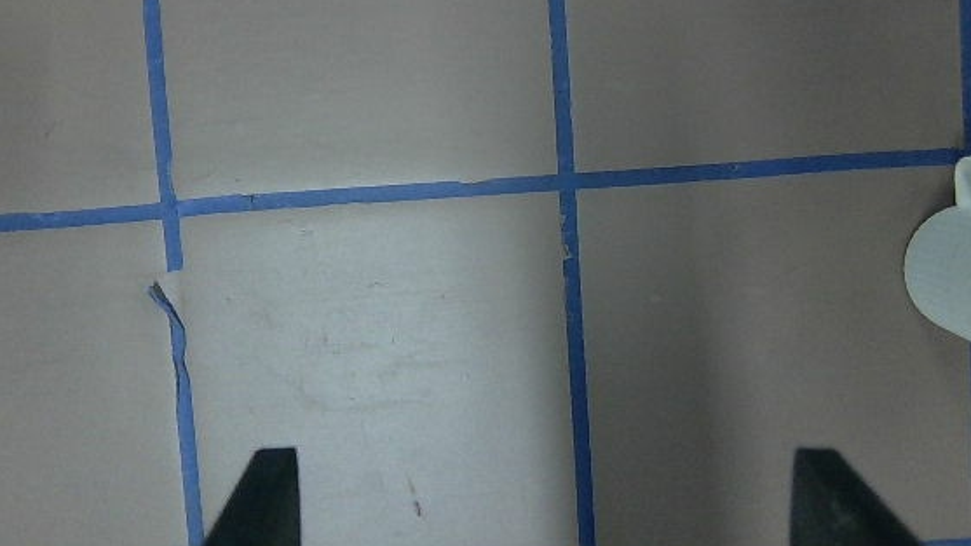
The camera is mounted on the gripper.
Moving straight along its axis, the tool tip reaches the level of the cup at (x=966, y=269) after 10 in.
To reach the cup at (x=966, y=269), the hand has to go right.
